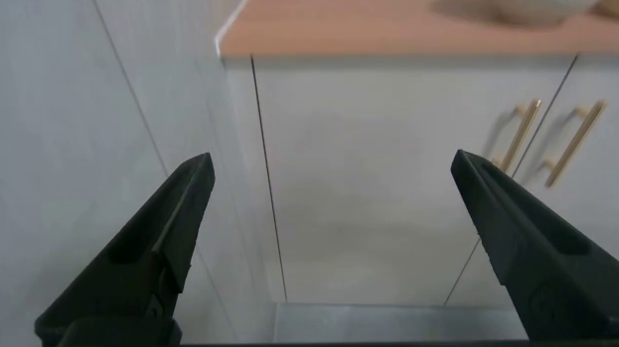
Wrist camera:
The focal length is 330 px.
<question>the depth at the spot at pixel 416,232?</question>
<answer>around 61.1 centimeters</answer>
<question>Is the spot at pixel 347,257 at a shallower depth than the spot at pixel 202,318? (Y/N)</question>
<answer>N</answer>
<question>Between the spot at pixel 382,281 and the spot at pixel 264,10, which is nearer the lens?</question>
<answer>the spot at pixel 264,10</answer>
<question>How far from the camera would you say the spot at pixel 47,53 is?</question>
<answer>around 15.6 centimeters</answer>
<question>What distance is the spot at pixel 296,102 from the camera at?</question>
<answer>around 40.7 centimeters</answer>
